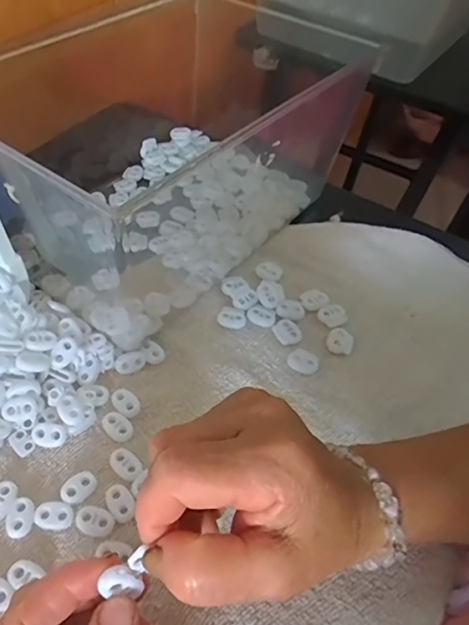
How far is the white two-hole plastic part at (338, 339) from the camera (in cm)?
37.4
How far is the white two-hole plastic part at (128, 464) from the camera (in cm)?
30.9
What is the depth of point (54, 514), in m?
0.284
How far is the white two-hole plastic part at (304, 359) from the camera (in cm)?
36.3
